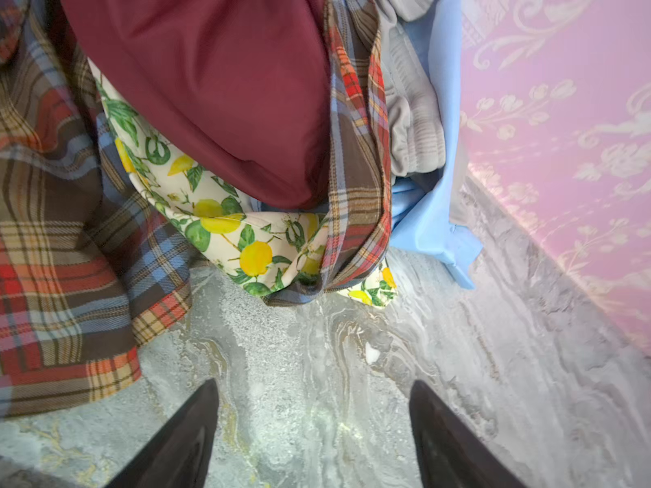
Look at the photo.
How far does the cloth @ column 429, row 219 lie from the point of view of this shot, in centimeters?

Approximately 30 cm.

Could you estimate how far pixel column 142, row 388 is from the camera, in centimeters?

Approximately 20 cm.

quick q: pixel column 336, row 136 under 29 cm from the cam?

Yes.

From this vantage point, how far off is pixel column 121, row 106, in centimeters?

Approximately 16 cm.

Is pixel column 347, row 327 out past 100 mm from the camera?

Yes.

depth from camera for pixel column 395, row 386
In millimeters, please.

Approximately 308 mm.

